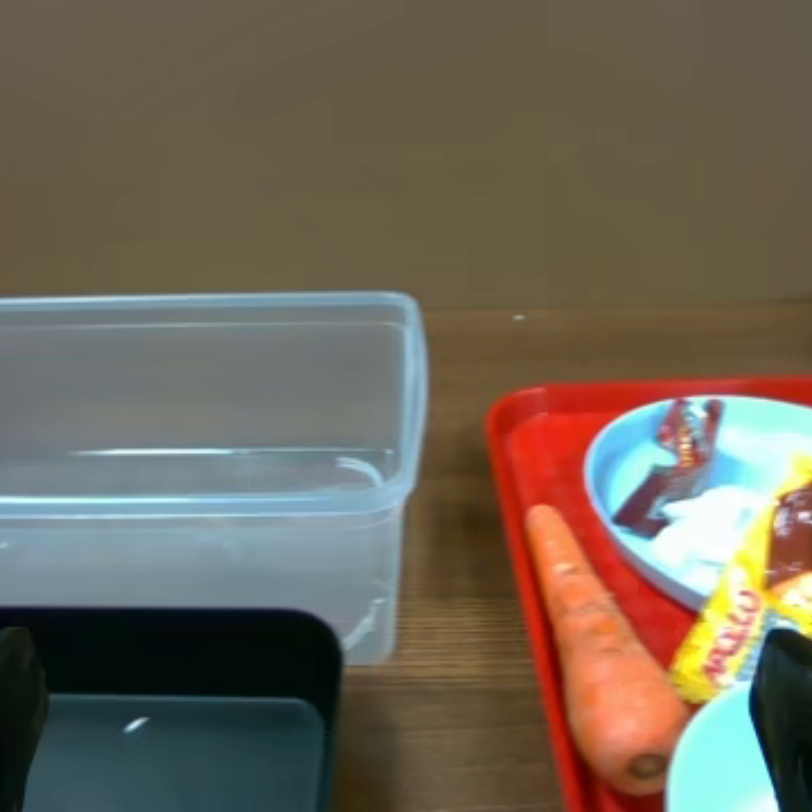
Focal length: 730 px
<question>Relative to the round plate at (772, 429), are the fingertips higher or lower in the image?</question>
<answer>lower</answer>
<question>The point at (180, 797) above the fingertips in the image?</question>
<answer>no</answer>
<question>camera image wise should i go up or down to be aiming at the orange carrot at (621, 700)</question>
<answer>down</answer>
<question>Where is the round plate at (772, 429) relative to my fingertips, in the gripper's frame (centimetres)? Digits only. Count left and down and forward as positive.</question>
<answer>[-21.6, 12.7, 30.9]</answer>
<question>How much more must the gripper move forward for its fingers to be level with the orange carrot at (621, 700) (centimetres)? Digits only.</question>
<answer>10.3</answer>
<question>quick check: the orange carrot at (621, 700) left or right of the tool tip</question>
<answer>right</answer>
